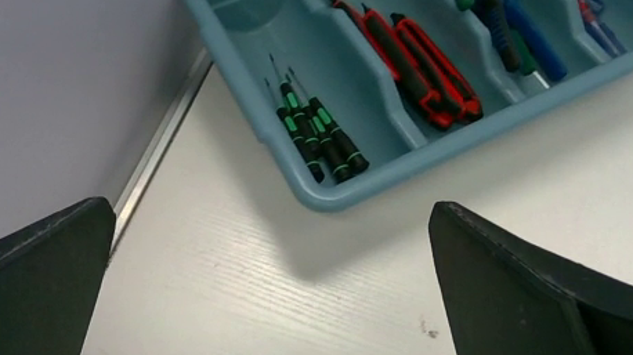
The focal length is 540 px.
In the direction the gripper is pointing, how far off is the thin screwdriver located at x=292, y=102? approximately 11.9 in
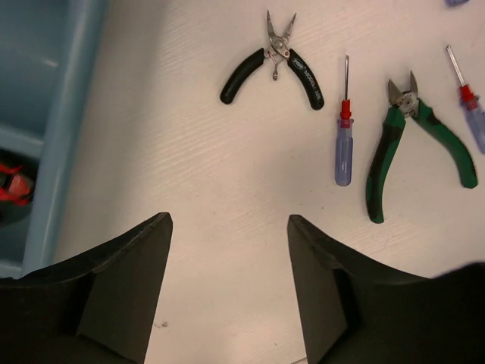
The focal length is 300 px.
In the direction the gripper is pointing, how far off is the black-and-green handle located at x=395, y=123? approximately 5.8 in
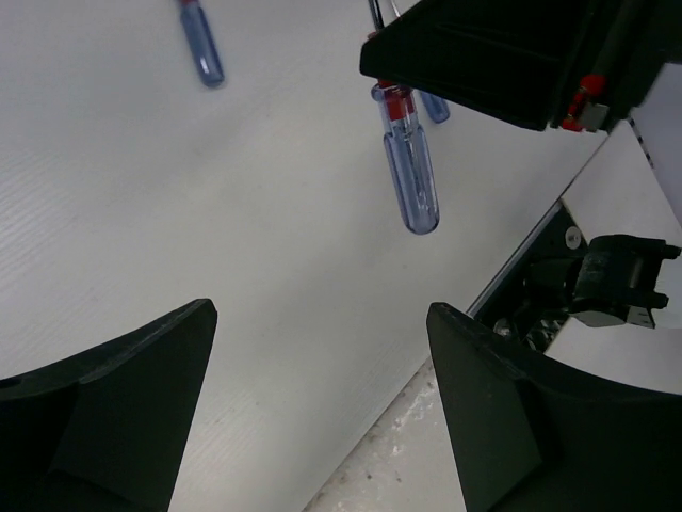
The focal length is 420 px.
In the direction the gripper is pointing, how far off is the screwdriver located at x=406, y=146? approximately 3.6 in
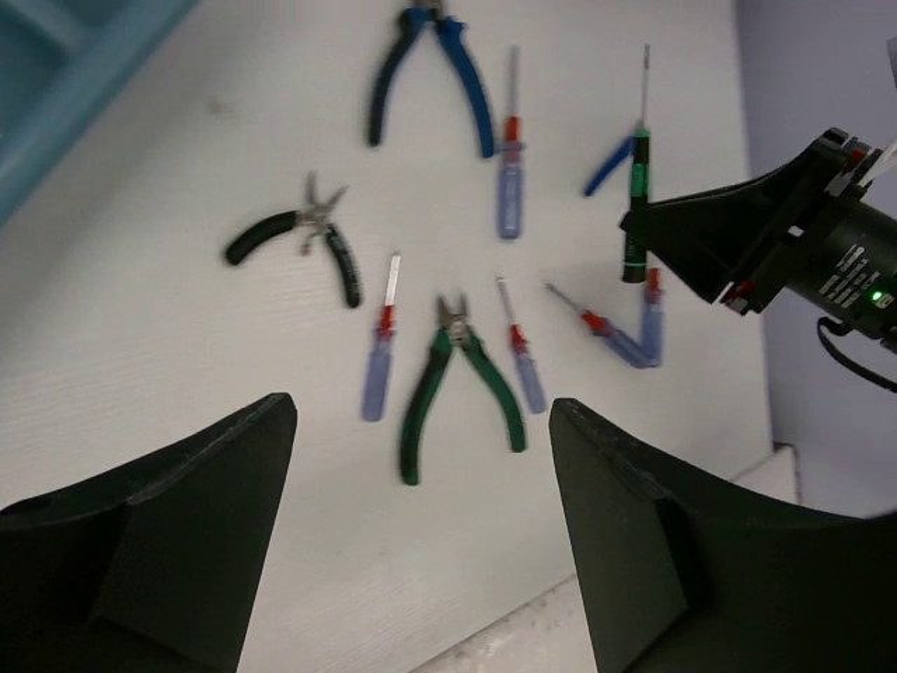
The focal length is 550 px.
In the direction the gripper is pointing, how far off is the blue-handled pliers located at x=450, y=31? approximately 14.5 in
